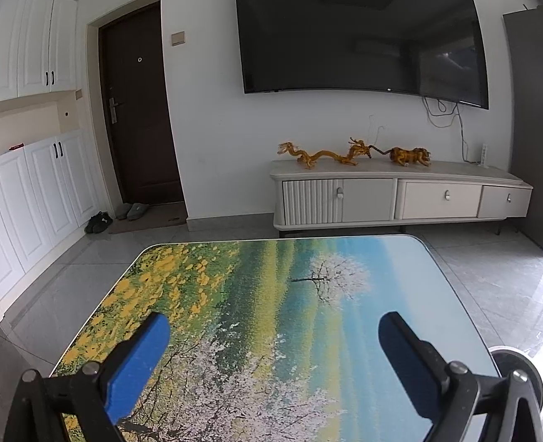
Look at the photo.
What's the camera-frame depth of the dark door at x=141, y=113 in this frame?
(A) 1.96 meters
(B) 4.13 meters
A
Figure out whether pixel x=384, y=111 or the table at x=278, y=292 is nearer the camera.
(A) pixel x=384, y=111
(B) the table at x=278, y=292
B
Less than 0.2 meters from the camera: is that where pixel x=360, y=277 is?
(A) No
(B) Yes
A
